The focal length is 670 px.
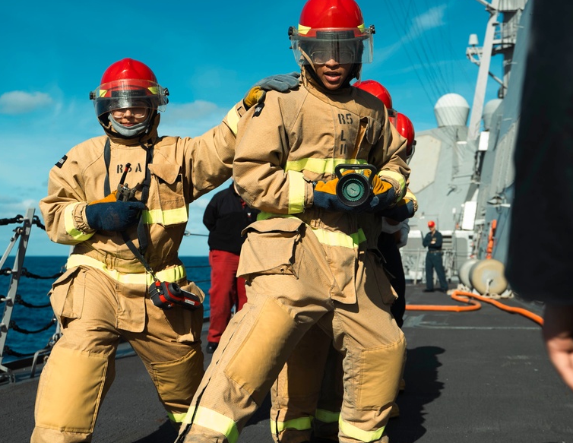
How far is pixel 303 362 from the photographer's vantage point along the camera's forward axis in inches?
133

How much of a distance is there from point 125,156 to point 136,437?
159 cm

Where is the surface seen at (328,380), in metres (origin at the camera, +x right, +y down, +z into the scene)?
(0.23, 0.86, 3.61)

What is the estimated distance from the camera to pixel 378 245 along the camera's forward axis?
452 centimetres

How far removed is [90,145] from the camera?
136 inches

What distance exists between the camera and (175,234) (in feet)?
11.4

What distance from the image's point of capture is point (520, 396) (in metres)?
4.61

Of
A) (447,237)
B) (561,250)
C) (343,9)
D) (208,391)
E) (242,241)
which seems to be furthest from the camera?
(447,237)

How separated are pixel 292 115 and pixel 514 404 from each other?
2.62 metres

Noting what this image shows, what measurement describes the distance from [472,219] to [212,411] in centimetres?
1817

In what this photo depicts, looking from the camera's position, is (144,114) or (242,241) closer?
(144,114)

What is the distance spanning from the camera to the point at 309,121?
9.82 ft

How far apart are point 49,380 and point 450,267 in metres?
19.0

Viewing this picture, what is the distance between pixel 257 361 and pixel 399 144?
4.63 ft

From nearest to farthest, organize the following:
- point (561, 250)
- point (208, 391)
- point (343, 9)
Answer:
point (561, 250) → point (208, 391) → point (343, 9)

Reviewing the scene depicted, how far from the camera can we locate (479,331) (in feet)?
26.8

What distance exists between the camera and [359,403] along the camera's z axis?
3066 mm

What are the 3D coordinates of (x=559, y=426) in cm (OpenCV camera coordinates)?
(155, 116, 379)

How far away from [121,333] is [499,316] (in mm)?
7992

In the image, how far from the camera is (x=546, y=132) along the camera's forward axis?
1.15m

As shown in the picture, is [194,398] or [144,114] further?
[144,114]

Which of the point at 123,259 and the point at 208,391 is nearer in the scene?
the point at 208,391

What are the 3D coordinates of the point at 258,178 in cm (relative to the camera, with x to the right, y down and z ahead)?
(-12, -18, 284)
